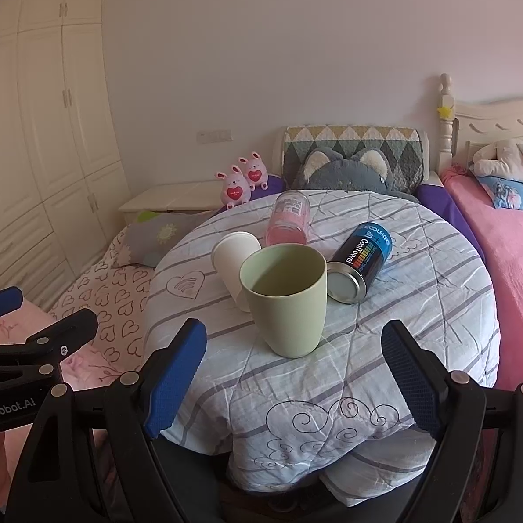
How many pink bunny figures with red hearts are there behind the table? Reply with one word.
Two
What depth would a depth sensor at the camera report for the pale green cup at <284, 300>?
Roughly 211 mm
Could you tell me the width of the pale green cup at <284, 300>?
Roughly 70 mm
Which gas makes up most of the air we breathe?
Nitrogen
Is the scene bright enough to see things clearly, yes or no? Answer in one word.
Yes
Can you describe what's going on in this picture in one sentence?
A robot gripper faces a round table covered with a striped quilted cloth, where a green cup, a white cup, a pink container and a dark can sit together in a bedroom.
